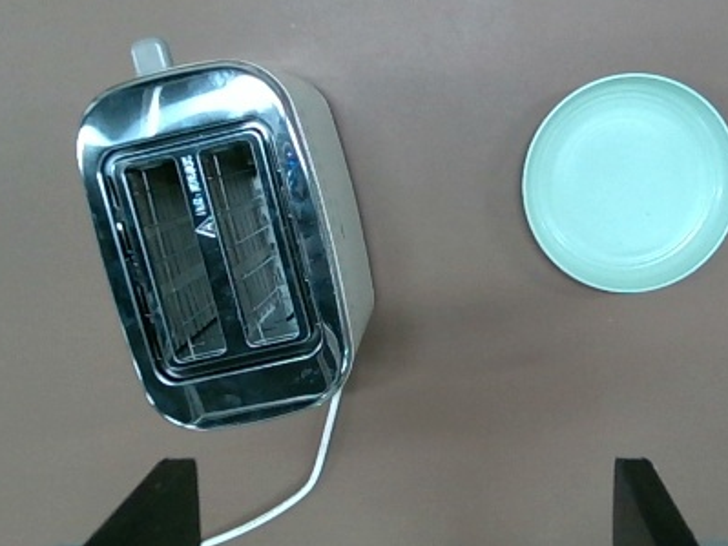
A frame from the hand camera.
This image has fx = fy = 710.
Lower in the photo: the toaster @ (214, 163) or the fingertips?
In the photo, the fingertips appear lower than the toaster @ (214, 163).
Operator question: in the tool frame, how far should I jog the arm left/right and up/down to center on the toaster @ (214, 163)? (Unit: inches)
Go 6.0 in left and 2.5 in up.
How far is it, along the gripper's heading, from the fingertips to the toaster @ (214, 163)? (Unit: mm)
Approx. 326 mm.
